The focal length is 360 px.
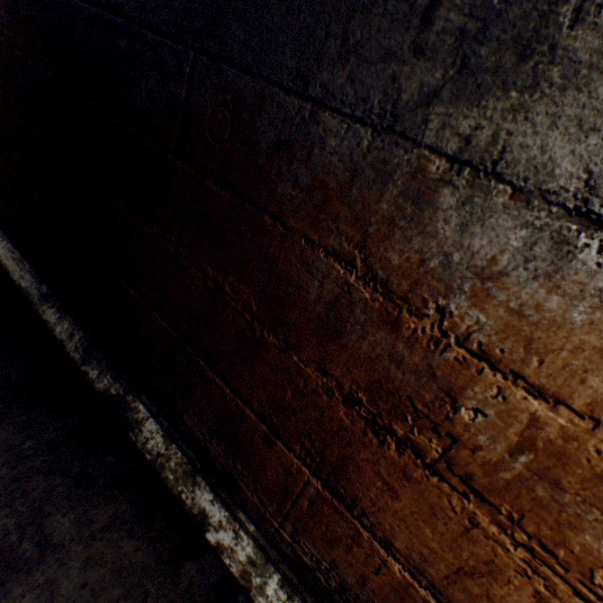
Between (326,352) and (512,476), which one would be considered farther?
(326,352)

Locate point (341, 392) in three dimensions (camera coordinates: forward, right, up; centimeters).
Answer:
(105, 12, -26)

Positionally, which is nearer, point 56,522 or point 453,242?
point 453,242

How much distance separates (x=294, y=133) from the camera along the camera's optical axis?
37.9 inches

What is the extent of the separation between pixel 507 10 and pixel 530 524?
1.06 metres

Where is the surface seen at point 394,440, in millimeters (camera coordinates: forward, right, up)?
(976, 249, -368)

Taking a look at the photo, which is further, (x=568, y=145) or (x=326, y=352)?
(x=326, y=352)

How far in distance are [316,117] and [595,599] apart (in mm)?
1246

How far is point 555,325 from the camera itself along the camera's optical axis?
2.30ft

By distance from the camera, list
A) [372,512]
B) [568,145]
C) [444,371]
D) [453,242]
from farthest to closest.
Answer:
[372,512] → [444,371] → [453,242] → [568,145]

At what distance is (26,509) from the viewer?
1363 millimetres

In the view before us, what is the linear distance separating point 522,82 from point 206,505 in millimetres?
1695

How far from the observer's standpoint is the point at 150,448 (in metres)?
1.64

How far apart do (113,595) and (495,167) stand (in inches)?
66.8

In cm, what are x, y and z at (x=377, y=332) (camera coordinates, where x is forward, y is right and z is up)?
(94, 20, -8)

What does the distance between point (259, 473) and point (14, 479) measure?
0.94 metres

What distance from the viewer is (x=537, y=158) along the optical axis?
0.66m

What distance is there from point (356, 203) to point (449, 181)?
228mm

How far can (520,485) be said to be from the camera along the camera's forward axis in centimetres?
81

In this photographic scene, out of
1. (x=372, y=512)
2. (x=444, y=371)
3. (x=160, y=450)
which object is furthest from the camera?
(x=160, y=450)

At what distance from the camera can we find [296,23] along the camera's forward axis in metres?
0.89

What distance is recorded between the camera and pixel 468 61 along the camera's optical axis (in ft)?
2.26

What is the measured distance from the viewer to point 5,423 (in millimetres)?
1574
